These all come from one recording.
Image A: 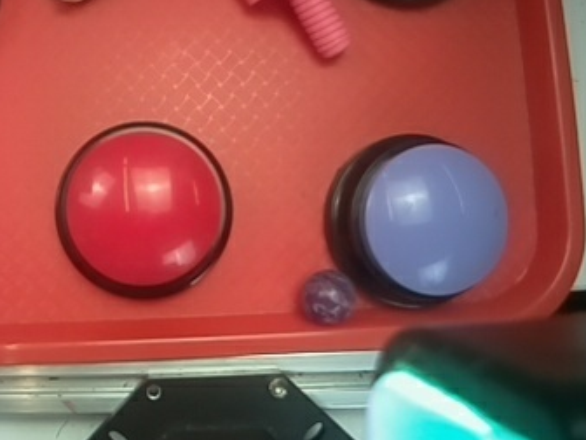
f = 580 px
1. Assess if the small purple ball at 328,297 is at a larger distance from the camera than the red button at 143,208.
Yep
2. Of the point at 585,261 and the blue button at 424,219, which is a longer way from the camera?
The point at 585,261
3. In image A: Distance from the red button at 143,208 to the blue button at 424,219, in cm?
13.1 cm
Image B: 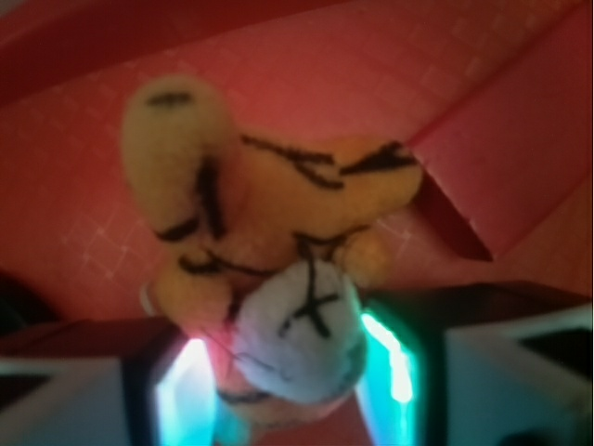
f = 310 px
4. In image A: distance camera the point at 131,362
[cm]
27.5 cm
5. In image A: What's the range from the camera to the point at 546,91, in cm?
33.3 cm
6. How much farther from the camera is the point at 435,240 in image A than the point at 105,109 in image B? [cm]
20.8 cm
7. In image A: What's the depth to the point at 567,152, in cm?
33.0 cm
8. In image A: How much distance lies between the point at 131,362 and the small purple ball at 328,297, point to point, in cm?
10.3 cm
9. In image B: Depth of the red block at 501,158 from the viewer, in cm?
5.9 cm
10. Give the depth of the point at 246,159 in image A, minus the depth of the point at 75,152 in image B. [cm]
22.1 cm
